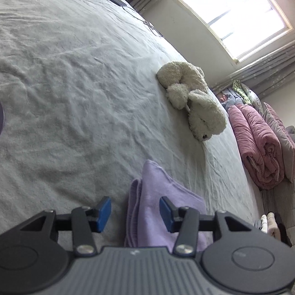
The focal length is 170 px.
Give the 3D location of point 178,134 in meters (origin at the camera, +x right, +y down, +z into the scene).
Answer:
(0.073, -0.030, 0.395)

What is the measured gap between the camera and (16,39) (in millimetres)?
169

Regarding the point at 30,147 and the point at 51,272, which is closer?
the point at 51,272

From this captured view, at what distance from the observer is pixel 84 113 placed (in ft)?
0.687

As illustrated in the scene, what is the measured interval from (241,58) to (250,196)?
7.102ft

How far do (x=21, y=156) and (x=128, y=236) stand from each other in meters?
0.138

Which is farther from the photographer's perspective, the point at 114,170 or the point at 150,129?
the point at 150,129

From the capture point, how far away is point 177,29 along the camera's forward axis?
1.915 metres

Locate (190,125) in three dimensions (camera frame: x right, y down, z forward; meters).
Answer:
(0.123, -0.064, 0.471)

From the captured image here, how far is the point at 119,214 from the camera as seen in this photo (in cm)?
17.8

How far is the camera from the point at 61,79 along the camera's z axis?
20.7 cm

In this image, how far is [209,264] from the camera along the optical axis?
1.91 inches

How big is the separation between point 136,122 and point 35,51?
21.1 cm

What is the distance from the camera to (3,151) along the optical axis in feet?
0.375

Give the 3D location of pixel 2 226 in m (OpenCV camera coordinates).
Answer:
(-0.114, 0.060, 0.086)

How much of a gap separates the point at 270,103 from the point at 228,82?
0.749 m

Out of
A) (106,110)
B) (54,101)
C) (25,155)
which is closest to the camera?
(25,155)

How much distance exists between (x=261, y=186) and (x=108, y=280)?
142.5 centimetres

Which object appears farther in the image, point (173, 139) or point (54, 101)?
point (173, 139)

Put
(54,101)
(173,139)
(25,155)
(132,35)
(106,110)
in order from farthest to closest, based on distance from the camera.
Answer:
(132,35) > (173,139) > (106,110) > (54,101) > (25,155)

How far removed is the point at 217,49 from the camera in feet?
6.493

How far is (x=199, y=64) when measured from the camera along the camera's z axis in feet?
7.066

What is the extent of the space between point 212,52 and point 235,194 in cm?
219.7
